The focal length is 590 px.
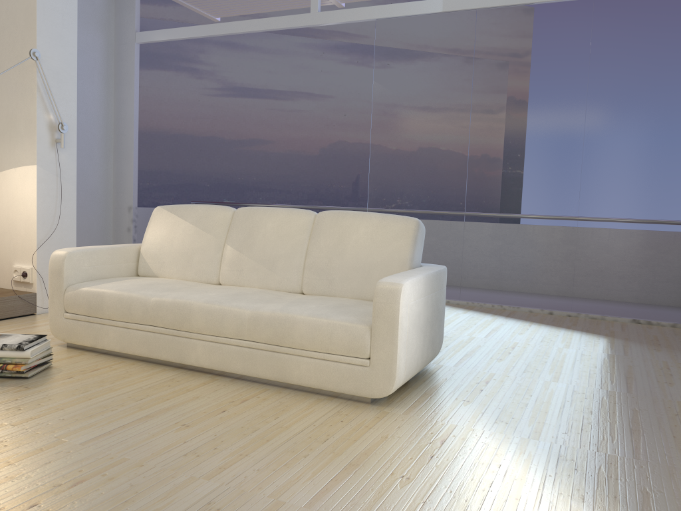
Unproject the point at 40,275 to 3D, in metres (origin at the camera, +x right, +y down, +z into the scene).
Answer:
(-2.20, 0.15, 4.32)

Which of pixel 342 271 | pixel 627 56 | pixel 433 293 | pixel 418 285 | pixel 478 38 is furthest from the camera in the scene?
pixel 478 38

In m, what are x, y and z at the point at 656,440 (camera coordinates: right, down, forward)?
(1.26, 0.74, 2.35)

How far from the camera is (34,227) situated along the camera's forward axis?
428 cm

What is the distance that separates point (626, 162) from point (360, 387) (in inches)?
141

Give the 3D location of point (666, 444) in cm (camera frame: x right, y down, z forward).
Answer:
(128, 74, 232)

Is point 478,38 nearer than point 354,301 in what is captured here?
No

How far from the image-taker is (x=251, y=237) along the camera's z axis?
355 centimetres

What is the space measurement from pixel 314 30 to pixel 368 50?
1.12 meters

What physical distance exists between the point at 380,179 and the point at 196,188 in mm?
5664

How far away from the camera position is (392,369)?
2571 mm

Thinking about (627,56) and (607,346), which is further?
(627,56)

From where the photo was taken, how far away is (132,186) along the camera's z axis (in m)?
7.22

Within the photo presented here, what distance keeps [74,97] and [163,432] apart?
323 centimetres

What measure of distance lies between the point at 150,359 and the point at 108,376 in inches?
12.3

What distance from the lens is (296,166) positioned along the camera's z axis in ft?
36.6

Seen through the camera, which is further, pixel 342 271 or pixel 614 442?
pixel 342 271

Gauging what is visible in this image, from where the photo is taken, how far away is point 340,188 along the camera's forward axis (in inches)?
449

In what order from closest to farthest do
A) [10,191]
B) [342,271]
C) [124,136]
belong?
[342,271] → [10,191] → [124,136]

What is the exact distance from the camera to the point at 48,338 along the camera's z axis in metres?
3.63

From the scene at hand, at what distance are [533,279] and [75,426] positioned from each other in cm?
417

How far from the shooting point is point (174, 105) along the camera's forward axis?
412 inches

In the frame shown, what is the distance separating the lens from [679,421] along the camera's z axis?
259cm
